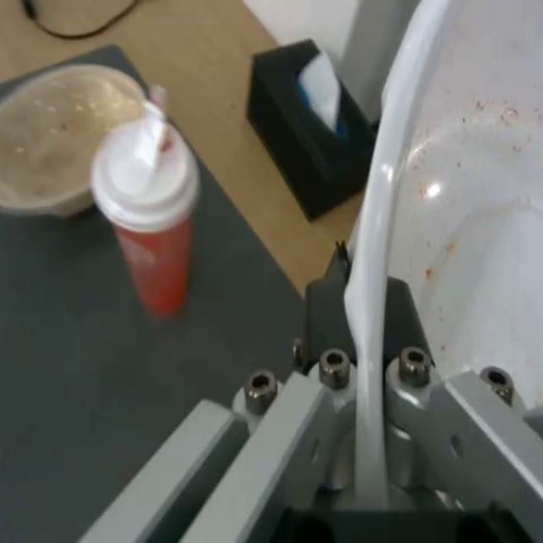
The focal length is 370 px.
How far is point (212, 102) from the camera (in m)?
0.640
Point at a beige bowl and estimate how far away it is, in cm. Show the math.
Position in the image: (31, 149)
Edge pixels: (8, 212), (89, 65)
Apparent span = √((89 - 8)² + (212 - 65)²) = 168 px
Real span ≈ 19.8 cm
Distance = focal length × real span / apparent span = 370 × 19.8 / 168 = 43.6 cm
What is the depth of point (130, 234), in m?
0.334
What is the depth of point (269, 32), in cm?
76.3
